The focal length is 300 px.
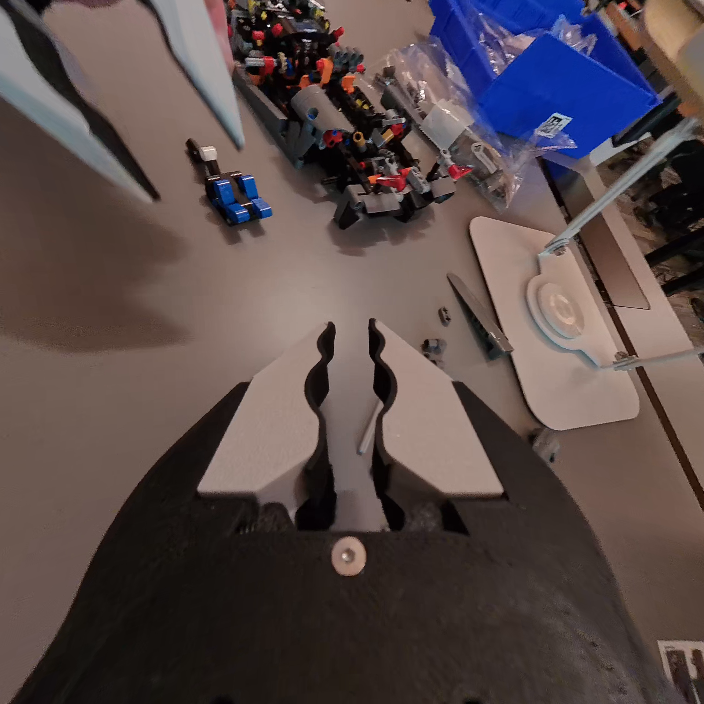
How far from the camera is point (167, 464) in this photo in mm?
68

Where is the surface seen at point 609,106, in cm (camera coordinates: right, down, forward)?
(35.9, -34.2, 41.1)

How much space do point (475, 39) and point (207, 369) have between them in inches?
19.87

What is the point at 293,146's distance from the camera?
0.234 metres

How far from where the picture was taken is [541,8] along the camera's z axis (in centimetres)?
45.2

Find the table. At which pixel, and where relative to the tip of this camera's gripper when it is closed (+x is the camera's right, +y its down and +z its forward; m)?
(266, 289), offset (-0.057, -0.026, 0.042)

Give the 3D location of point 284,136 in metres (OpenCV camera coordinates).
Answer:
(-0.055, -0.176, 0.242)

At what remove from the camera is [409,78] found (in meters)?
0.338

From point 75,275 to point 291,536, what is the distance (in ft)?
0.603

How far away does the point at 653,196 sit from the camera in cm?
298.6

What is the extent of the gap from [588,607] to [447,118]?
16.11 inches

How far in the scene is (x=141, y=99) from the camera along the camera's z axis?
0.209 m

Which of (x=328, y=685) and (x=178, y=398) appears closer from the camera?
(x=328, y=685)

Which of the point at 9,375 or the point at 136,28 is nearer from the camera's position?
the point at 9,375

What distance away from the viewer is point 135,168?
115 millimetres

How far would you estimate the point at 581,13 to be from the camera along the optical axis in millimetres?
473

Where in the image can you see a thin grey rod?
[369,430]

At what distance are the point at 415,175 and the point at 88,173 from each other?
22.6 cm

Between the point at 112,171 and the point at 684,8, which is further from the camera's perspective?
the point at 684,8
